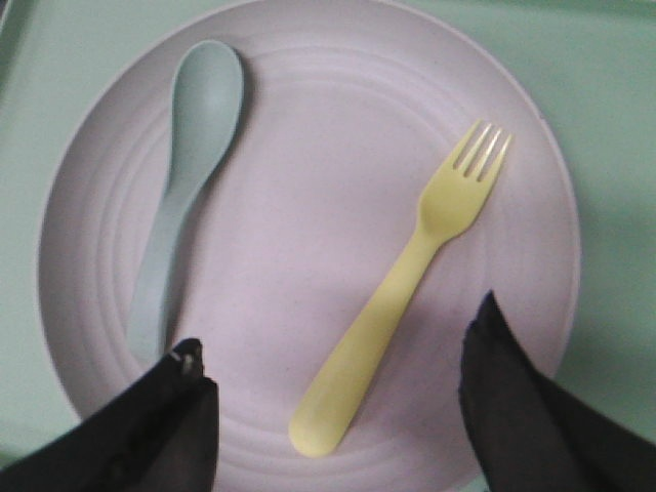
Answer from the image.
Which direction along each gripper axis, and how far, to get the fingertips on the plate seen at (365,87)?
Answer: 0.6 inches right, then 2.0 inches up, then 6.2 inches forward
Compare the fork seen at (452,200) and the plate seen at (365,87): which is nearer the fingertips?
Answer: The fork
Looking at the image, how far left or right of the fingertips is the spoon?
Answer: 2.3 inches left
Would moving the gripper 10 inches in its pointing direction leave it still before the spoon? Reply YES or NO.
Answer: NO
